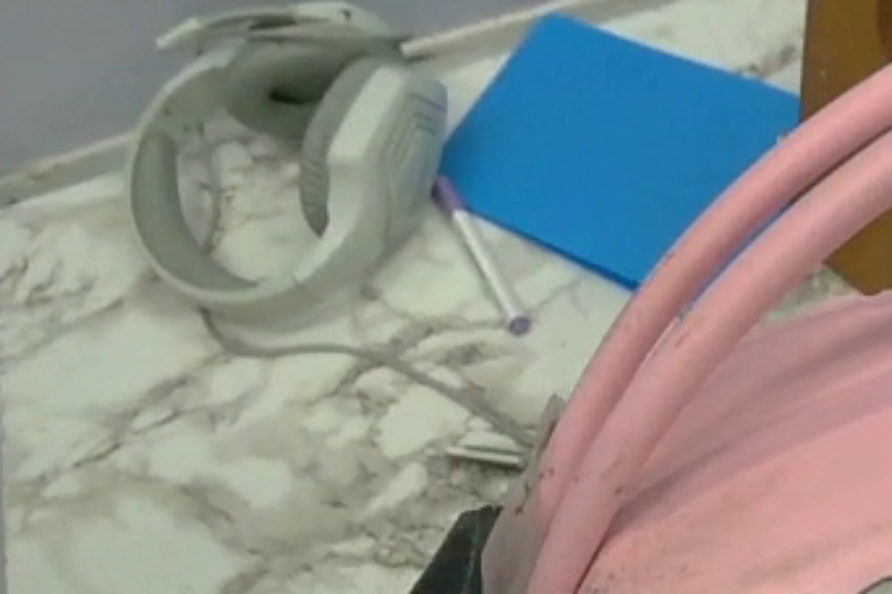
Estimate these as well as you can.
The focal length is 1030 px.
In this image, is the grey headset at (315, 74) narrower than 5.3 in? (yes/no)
No

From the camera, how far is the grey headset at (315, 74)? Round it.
0.64 m

